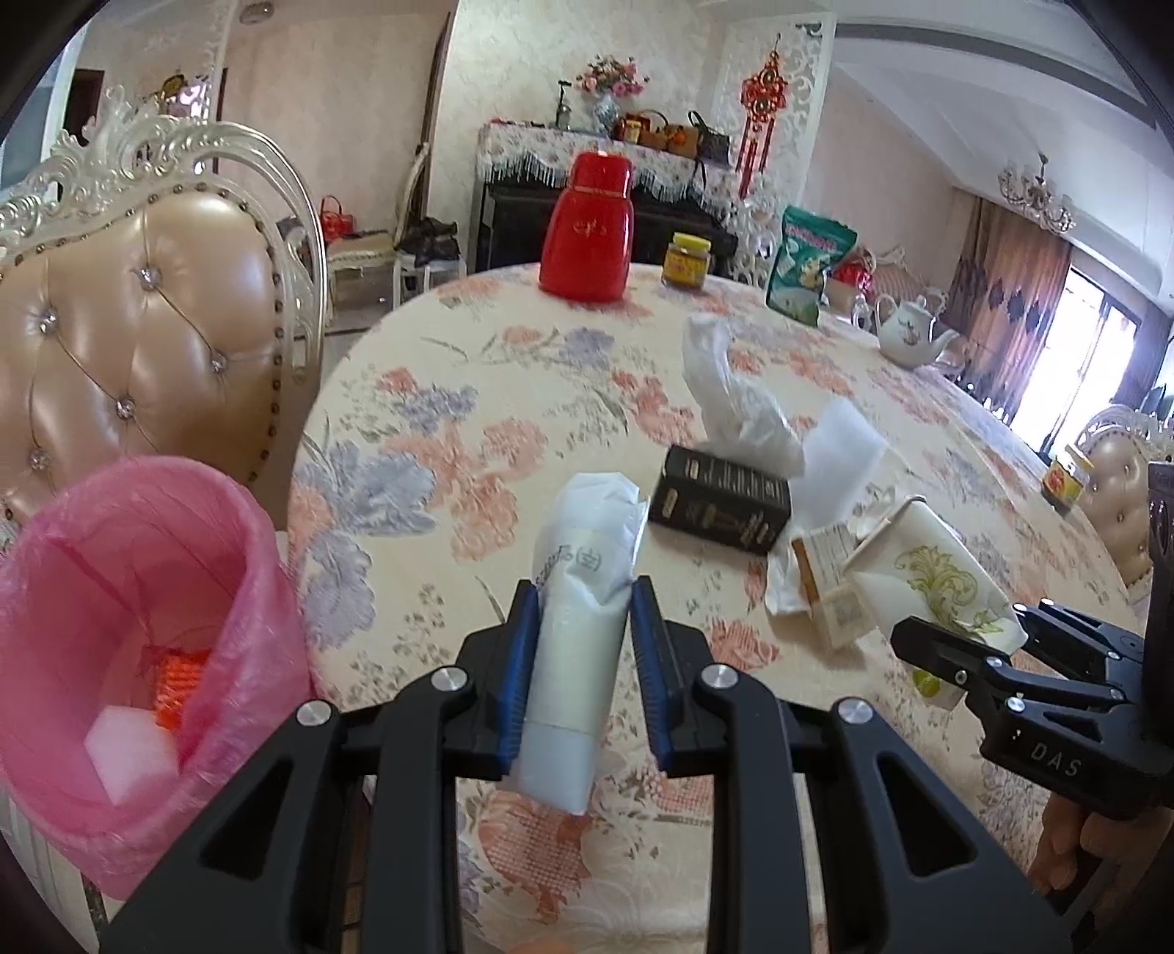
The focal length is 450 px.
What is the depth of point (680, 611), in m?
0.232
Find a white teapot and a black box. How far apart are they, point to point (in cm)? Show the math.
White teapot: at (907, 339), depth ≈ 75.2 cm
Black box: at (711, 498), depth ≈ 26.1 cm
Gap in the image plane ≈ 69.1 cm
Depth gap = 75.2 − 26.1 = 49.1 cm
Total distance = √(gap in the image plane² + depth gap²) = √(69.1² + 49.1²) = 84.8 cm
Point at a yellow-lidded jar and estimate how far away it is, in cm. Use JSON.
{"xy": [687, 260], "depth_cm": 78.3}
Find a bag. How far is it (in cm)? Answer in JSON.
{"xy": [336, 223], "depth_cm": 275.8}
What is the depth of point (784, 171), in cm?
195.3
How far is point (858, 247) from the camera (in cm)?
321.0
